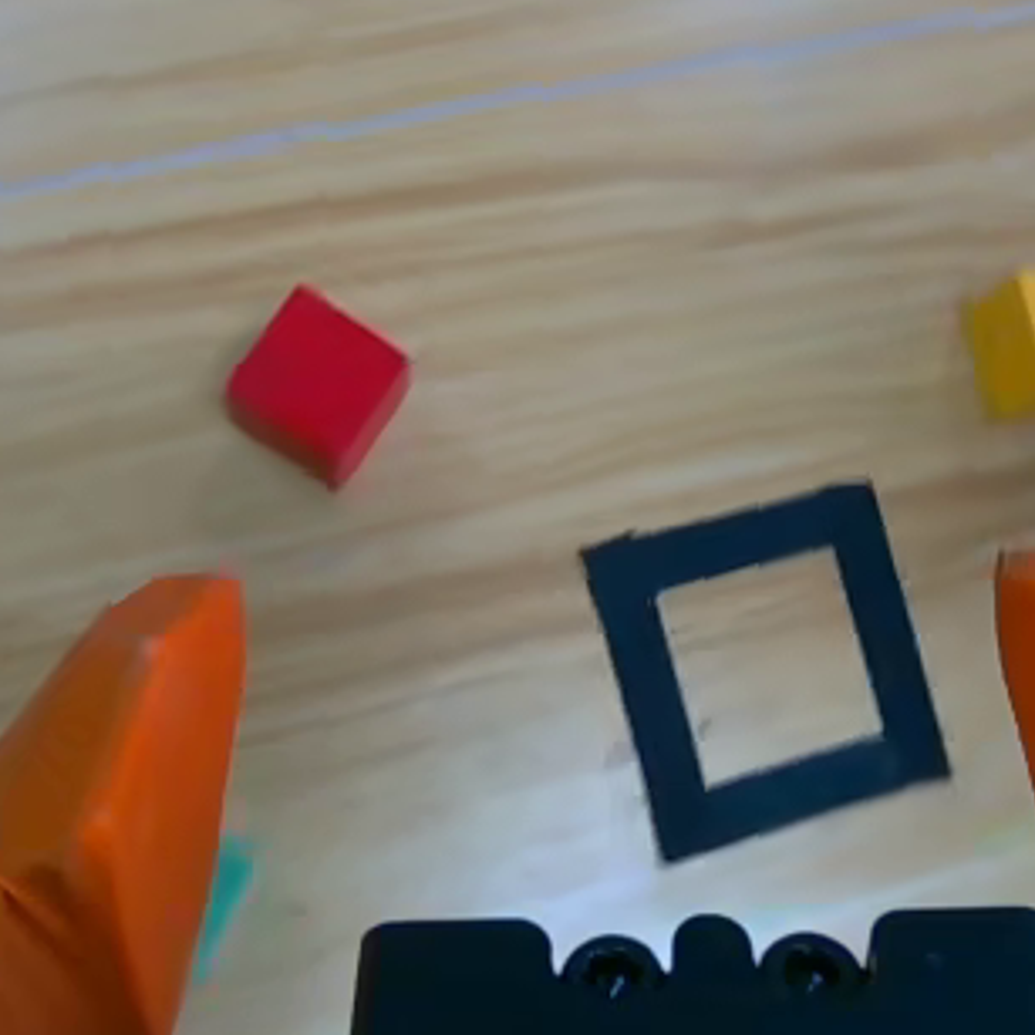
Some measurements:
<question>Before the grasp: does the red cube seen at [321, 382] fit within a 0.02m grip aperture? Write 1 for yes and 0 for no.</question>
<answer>0</answer>
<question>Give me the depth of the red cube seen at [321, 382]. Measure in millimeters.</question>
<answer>Close to 381mm.</answer>
